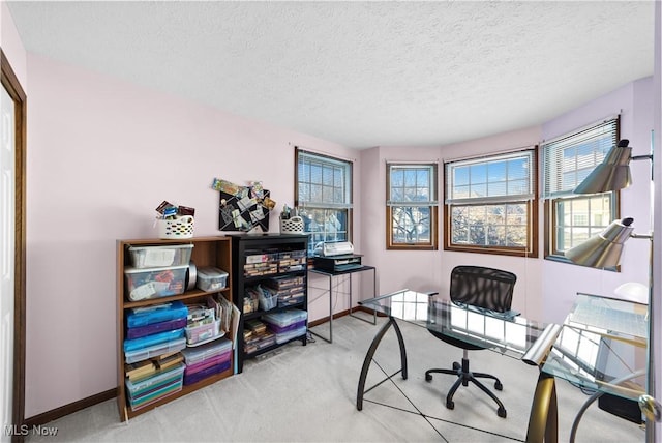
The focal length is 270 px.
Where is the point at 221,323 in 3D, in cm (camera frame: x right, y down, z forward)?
(-94, 88, 234)

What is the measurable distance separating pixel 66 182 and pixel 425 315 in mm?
2663

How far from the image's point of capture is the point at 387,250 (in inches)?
152

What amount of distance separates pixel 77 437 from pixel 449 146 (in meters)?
4.49

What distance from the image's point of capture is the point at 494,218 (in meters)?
3.42

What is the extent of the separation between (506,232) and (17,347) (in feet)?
14.5

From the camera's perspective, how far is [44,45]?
5.44 ft

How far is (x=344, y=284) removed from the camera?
380 centimetres

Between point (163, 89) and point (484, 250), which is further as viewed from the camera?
point (484, 250)

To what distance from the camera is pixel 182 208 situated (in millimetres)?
2064

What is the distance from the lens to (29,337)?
1737mm

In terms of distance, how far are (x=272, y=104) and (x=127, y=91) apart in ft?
3.65

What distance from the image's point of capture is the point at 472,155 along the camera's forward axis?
11.5ft

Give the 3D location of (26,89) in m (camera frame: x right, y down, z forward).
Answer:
(-1.94, -0.84, 1.72)

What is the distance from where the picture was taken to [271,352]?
2.72 m

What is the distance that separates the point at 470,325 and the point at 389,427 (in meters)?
0.85

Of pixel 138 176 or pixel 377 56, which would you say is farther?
pixel 138 176

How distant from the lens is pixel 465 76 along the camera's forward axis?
6.50 ft

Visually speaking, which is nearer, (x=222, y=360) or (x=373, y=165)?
(x=222, y=360)

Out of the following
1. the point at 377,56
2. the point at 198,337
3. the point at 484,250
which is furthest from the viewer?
the point at 484,250

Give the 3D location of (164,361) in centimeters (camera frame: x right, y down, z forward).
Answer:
(-123, 104, 200)

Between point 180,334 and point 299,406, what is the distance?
3.39ft

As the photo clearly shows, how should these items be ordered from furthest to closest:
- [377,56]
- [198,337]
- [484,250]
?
1. [484,250]
2. [198,337]
3. [377,56]
